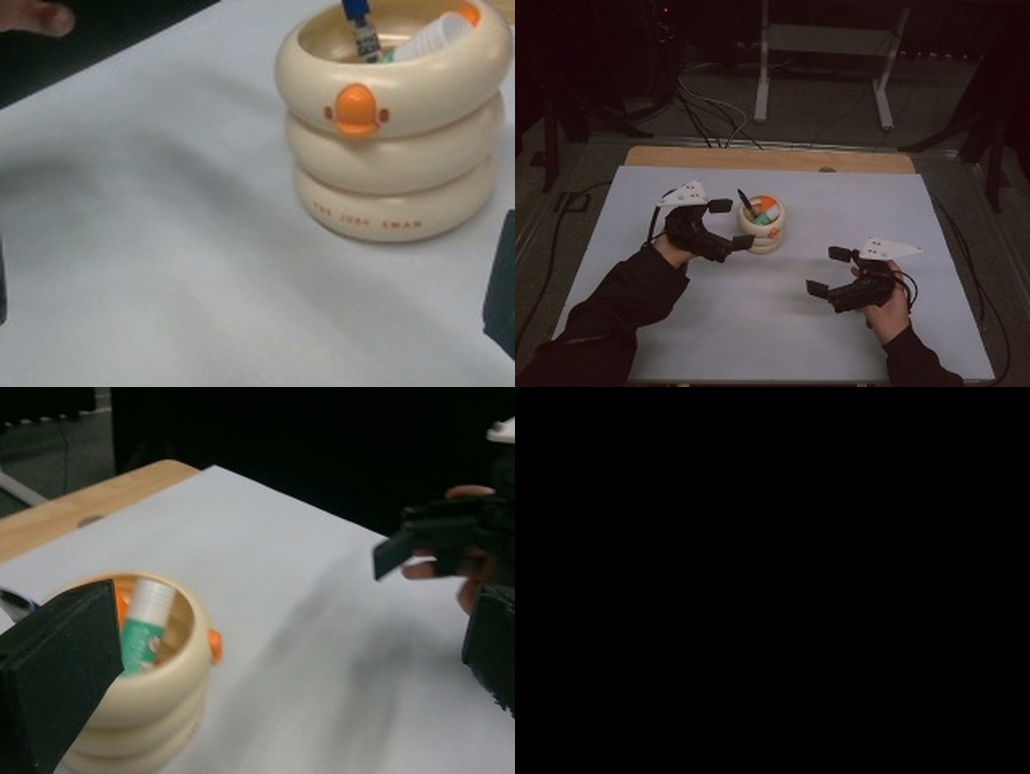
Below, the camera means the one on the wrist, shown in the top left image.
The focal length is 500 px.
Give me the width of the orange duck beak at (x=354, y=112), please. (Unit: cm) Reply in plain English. The span of the orange duck beak at (x=354, y=112) from edge to edge is 1.8 cm.
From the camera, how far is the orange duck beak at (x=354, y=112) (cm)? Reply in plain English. The orange duck beak at (x=354, y=112) has a depth from the camera of 20.0 cm.
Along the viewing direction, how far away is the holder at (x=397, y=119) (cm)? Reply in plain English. Looking through the camera, the holder at (x=397, y=119) is about 19.9 cm away.
